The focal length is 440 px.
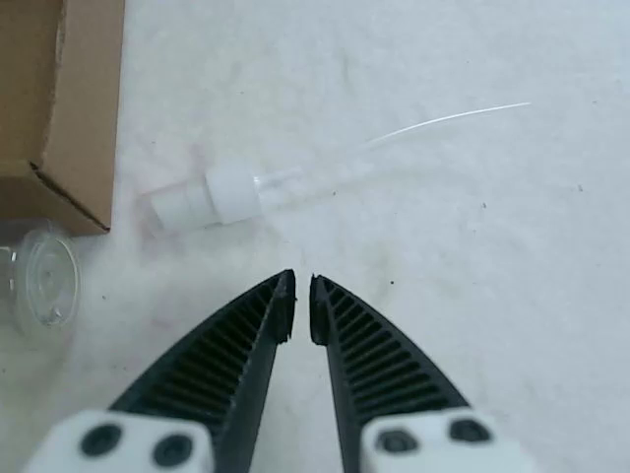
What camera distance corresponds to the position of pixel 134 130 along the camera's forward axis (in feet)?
0.661

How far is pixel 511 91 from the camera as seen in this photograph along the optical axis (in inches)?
8.65

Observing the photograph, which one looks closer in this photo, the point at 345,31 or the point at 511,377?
the point at 511,377

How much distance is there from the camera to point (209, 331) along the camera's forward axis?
107mm

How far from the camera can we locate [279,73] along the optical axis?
0.710 feet

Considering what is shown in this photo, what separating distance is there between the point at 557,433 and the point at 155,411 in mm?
151

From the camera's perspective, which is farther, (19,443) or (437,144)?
(437,144)

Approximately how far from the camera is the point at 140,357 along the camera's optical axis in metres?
0.169

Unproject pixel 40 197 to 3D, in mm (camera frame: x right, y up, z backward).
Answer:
(-94, 13, -147)

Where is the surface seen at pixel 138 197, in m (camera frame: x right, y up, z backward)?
(-0.080, 0.017, -0.191)

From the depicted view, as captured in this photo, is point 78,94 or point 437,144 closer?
point 78,94

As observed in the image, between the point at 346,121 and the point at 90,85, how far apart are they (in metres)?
0.107

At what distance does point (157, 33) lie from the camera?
0.224 m

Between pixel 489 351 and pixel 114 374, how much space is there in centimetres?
14.3

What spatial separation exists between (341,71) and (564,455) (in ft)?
0.618

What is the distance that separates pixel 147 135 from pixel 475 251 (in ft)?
0.506

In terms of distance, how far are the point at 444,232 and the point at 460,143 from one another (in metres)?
0.046

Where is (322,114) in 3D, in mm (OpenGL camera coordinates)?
(-1, 57, -209)

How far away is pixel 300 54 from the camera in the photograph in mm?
221

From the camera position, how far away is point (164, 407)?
86 mm

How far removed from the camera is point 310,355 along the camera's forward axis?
17.1 centimetres
